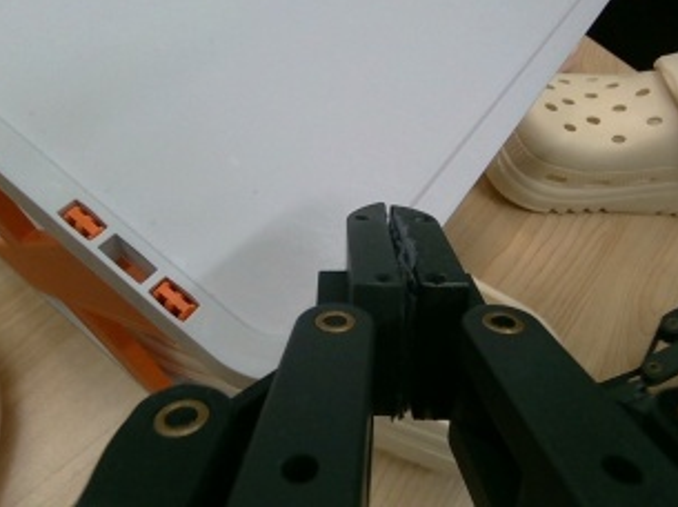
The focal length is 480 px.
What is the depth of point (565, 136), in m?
0.319
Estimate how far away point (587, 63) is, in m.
0.469
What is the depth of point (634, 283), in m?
0.356
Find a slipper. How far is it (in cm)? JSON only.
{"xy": [632, 143], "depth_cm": 32.5}
